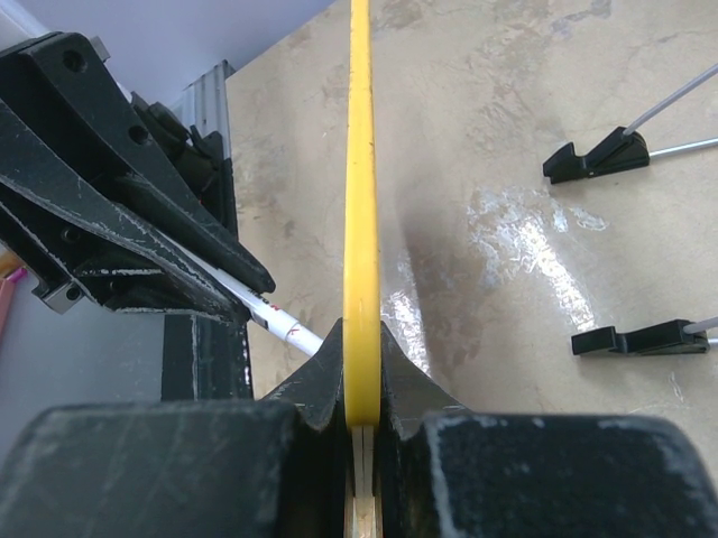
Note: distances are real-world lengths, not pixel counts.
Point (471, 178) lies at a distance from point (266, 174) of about 27.7 cm.
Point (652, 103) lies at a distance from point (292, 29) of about 58.8 cm.
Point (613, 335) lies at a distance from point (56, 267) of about 29.4 cm.
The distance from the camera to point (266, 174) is 56.4 cm.
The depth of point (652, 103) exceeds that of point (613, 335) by 9.7 cm.
